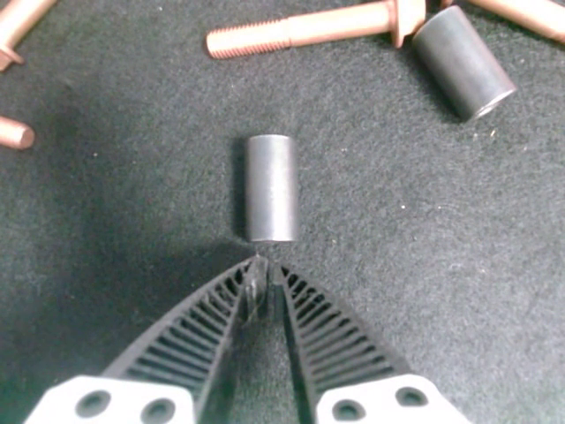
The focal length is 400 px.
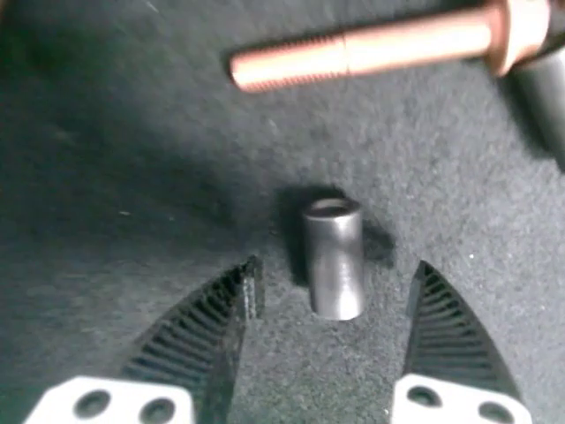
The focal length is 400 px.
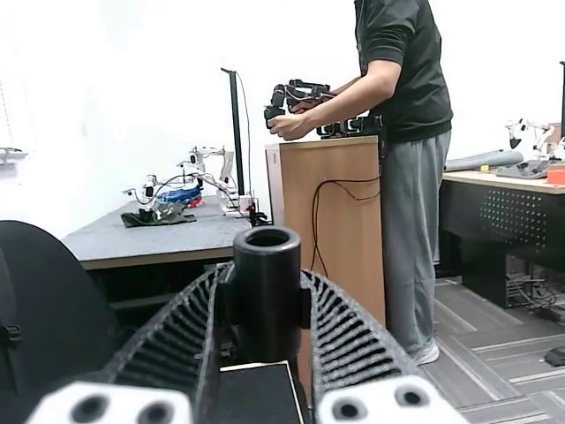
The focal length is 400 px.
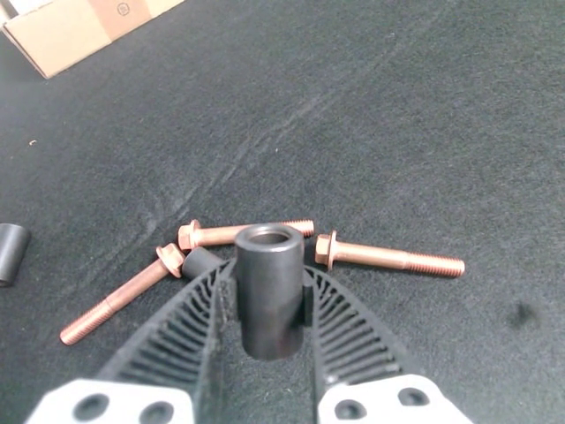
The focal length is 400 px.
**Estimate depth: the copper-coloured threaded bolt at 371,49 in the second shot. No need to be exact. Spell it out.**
Eleven centimetres

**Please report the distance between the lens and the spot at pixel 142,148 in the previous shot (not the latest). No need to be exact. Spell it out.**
One hundred ninety-nine centimetres

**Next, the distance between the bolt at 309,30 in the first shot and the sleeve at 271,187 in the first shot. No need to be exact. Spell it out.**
Six centimetres

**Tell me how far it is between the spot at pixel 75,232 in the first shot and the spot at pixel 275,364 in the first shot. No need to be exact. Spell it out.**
Nine centimetres

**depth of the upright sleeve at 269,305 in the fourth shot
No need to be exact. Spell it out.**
Eleven centimetres

